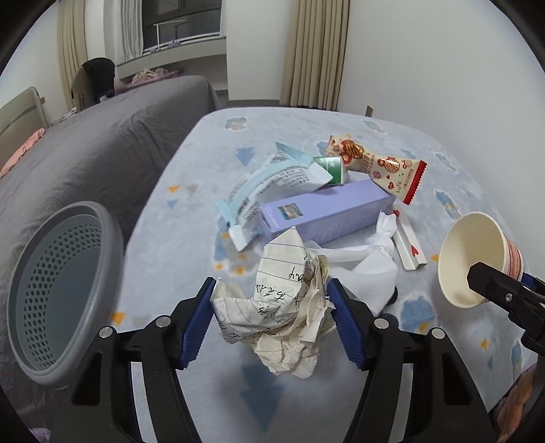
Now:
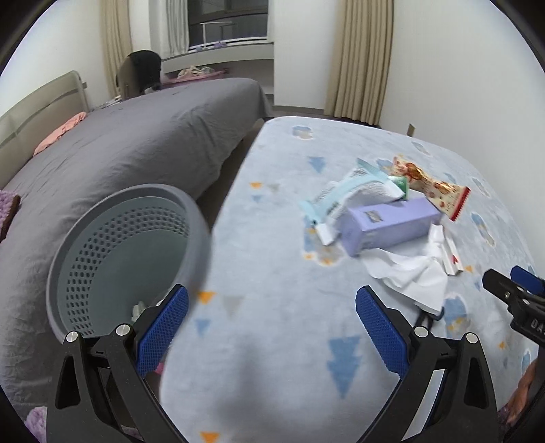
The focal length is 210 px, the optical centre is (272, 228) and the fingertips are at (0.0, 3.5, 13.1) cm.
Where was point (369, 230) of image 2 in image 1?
[281, 230]
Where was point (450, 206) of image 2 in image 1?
[401, 186]
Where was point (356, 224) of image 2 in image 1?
[266, 224]
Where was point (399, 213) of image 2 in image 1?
[327, 203]
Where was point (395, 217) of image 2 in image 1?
[321, 208]
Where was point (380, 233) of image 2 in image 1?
[301, 231]
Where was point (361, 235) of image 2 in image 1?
[271, 237]
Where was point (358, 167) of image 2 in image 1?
[277, 152]
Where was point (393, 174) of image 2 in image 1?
[328, 156]
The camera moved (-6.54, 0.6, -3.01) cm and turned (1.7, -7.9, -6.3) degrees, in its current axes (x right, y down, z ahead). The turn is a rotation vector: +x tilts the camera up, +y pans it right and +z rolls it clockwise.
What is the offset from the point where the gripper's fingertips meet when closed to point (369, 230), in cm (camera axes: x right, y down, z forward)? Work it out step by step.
Same point in image 1: (281, 230)
Lens distortion: too large to triangulate
Estimated depth ≈ 18.7 cm
Right of the camera ≈ 9.3 cm
Down from the camera ≈ 0.2 cm
Offset = (right, down, depth) - fingertips = (9.3, 0.2, 18.7) - (0.0, 3.5, 13.1) = (9.3, -3.3, 5.6) cm
If I closed now, would that point be between the fingertips? no
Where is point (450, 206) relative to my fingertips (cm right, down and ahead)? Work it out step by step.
Same point in image 1: (401, 186)
Lens distortion: too large to triangulate
Estimated depth ≈ 18.9 cm
Right of the camera ≈ 21.9 cm
Down from the camera ≈ -2.7 cm
Offset = (right, down, depth) - fingertips = (21.9, -2.7, 18.9) - (0.0, 3.5, 13.1) = (21.9, -6.2, 5.8) cm
If I closed now, would that point be between the fingertips? no
